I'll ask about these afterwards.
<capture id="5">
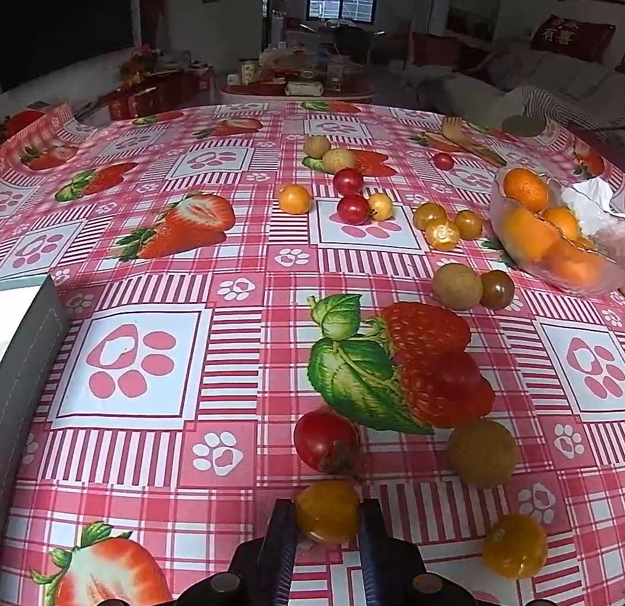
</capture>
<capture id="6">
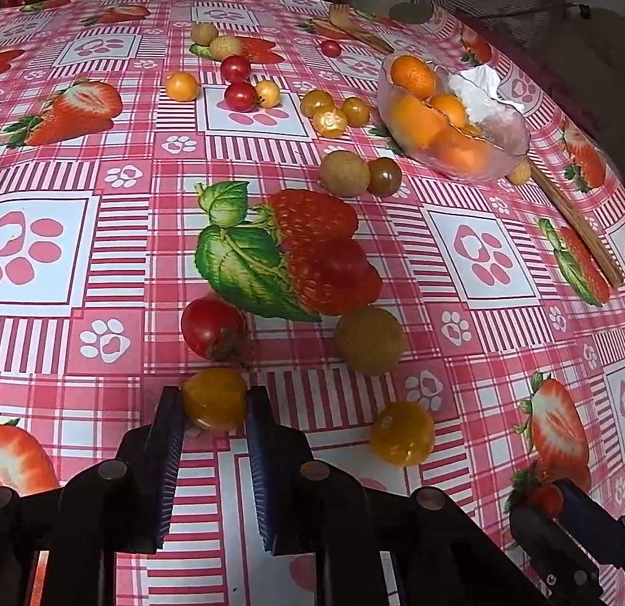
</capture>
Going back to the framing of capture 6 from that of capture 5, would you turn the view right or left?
right
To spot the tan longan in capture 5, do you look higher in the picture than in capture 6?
no
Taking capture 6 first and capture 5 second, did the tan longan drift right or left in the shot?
right
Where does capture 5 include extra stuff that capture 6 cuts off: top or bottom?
top
